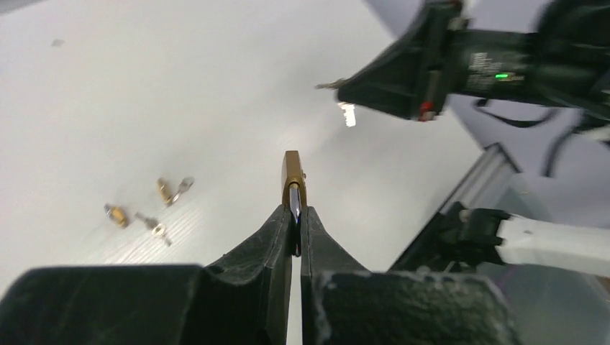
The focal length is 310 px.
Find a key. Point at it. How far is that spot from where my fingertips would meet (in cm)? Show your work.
Where the fingertips would meet: pixel (299, 210), depth ~ 14.9 cm
Key: pixel (187, 182), depth ~ 48.9 cm
Forward = object depth - fingertip depth = 48.9 - 14.9 = 34.0 cm
Right of the fingertips ~ -18.7 cm
Down from the fingertips ~ -0.5 cm
Straight-line distance = sqrt(forward**2 + right**2 + down**2) = sqrt(34.0**2 + (-18.7)**2 + (-0.5)**2) = 38.8 cm
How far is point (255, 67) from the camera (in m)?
0.579
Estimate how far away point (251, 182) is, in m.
0.525
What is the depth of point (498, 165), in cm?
73.5
